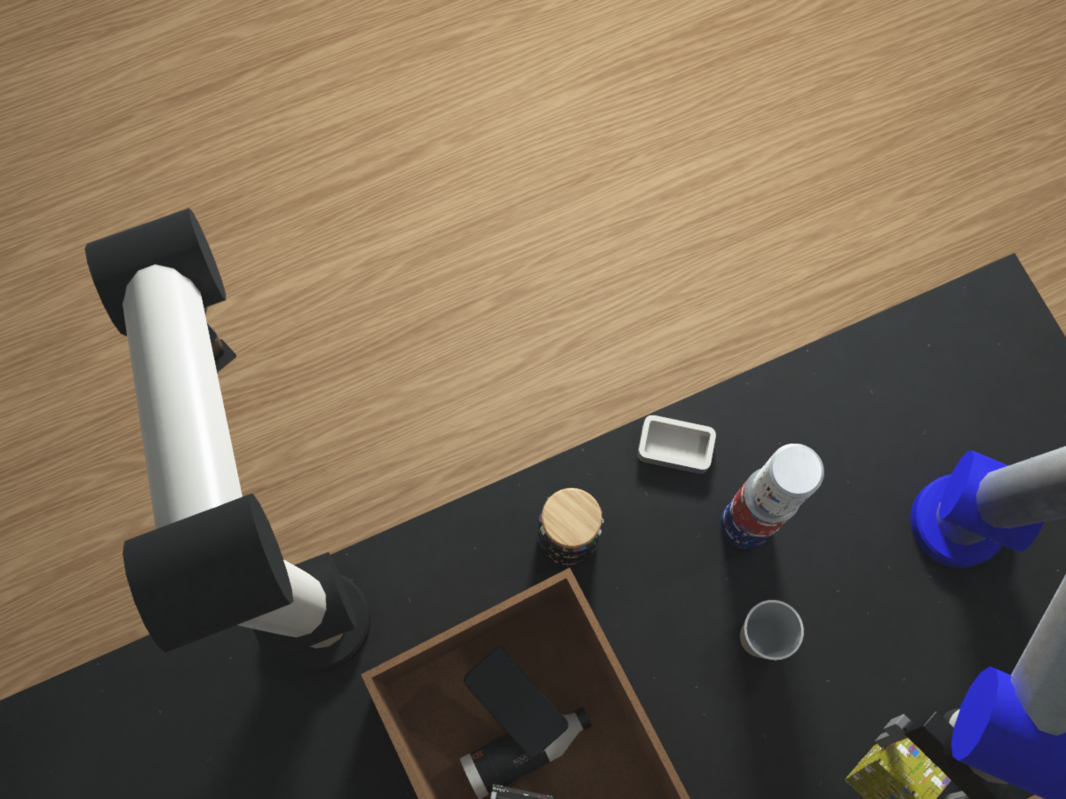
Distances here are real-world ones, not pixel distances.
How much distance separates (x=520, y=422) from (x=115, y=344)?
0.96 m

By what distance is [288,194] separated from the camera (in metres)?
2.98

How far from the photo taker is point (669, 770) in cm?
154.2

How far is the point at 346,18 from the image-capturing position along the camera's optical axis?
122.79 inches

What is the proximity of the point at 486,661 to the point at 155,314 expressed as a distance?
67.4 centimetres

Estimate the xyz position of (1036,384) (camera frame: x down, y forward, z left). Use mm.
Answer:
(-22, 1863, -760)

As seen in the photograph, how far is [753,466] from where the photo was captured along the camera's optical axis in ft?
5.99

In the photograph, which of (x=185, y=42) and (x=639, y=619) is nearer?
(x=639, y=619)

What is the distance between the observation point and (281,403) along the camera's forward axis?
2.83 metres

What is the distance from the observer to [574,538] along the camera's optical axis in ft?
5.39

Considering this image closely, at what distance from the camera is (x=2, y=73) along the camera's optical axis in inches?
120.84

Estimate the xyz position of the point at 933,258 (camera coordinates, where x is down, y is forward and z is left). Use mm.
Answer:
(-336, 2944, -955)

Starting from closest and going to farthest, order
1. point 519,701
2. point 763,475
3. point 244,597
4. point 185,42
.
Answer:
point 244,597 < point 763,475 < point 519,701 < point 185,42

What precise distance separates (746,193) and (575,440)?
29.43 inches

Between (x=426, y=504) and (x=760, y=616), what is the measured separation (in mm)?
1174

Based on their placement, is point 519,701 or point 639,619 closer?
point 519,701

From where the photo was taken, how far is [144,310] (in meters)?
1.24
